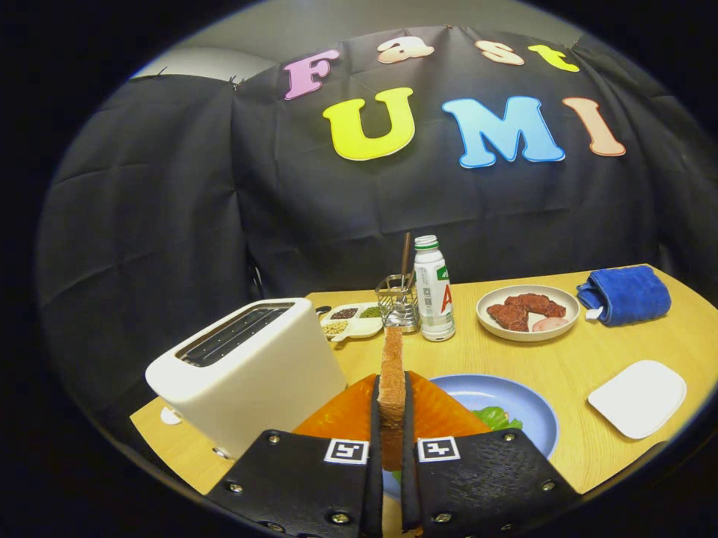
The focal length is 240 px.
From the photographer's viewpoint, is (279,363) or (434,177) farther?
(434,177)

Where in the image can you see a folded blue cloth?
[622, 294]

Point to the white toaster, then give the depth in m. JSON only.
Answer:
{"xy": [249, 370], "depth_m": 0.172}

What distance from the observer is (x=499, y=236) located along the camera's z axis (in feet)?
2.10

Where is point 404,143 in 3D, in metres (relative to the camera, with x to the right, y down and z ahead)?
(0.129, -0.456, 0.672)

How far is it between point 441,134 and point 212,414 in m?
0.86

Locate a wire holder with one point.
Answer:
(399,302)

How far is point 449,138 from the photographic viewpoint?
2.033ft

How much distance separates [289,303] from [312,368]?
9.3cm

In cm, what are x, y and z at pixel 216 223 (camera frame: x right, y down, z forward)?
(-56.1, -20.4, 82.7)

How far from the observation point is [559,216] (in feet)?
1.80

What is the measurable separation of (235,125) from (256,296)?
916 millimetres

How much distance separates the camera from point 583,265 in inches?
21.56

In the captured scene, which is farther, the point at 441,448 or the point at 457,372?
the point at 457,372

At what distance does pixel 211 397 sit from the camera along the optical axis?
0.13m

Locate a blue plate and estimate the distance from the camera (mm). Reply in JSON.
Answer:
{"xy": [522, 407], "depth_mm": 192}

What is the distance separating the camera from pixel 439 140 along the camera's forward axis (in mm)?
632

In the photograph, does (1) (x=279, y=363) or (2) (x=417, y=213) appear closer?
(1) (x=279, y=363)

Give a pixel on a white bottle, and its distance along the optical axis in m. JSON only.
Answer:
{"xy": [434, 291], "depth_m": 0.384}

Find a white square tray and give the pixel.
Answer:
(638, 397)

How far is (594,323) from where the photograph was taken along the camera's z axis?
0.948ft

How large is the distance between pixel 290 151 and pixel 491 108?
722 mm

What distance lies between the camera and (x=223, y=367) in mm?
157
